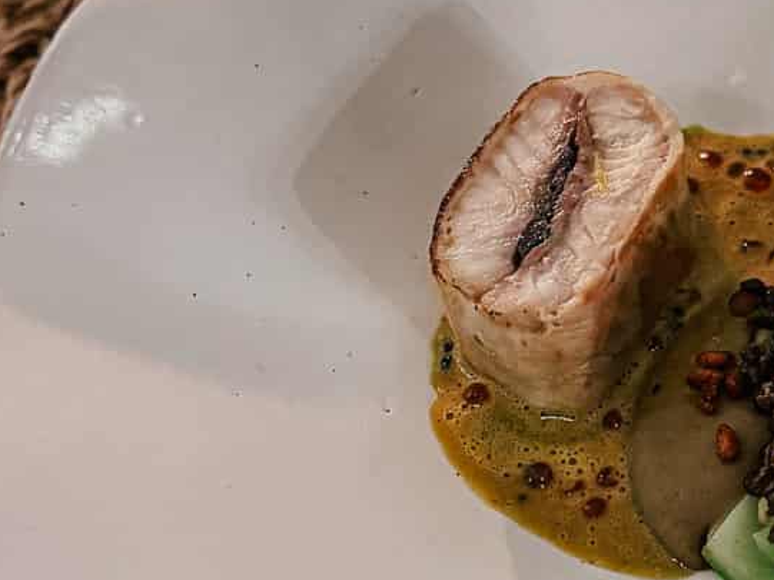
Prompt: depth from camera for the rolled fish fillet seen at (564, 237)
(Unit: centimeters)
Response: It's roughly 54.1 cm from the lens.

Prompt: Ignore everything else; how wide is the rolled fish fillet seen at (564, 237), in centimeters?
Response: That'd be about 4.6 cm.

